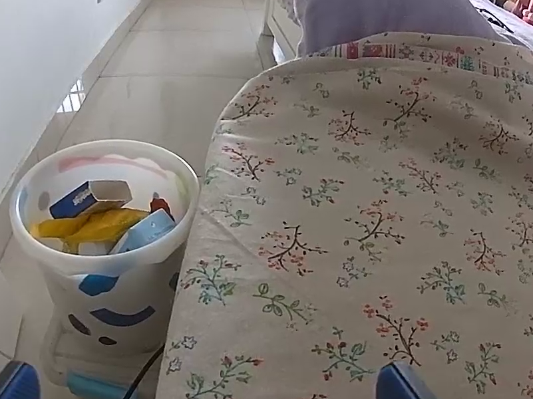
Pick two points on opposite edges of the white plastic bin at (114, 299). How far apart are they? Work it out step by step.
Real span ≈ 22.1 cm
Edges: (73, 333), (118, 139)
Apparent span = √((118 - 73)² + (333 - 139)²) = 199 px
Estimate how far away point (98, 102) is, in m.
1.168
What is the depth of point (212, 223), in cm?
33.6
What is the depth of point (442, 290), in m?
0.298
